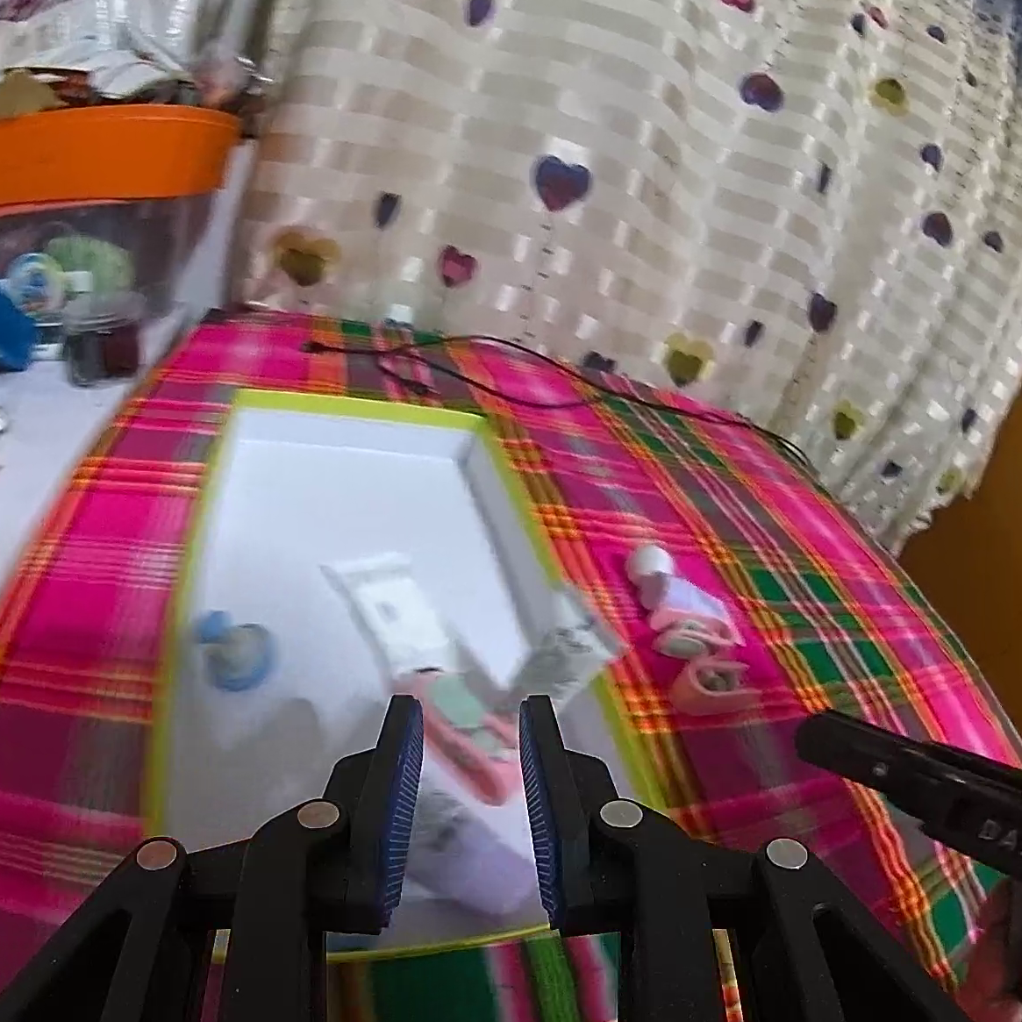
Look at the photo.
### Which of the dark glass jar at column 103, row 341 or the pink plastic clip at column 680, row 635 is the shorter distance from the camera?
the pink plastic clip

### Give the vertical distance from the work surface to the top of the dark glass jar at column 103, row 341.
52 millimetres

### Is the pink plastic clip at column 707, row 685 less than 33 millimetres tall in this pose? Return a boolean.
true

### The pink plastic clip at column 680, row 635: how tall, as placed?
16 millimetres

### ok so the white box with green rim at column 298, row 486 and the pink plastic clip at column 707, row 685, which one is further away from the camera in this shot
the white box with green rim

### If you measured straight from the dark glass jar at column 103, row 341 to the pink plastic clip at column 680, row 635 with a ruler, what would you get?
429 millimetres

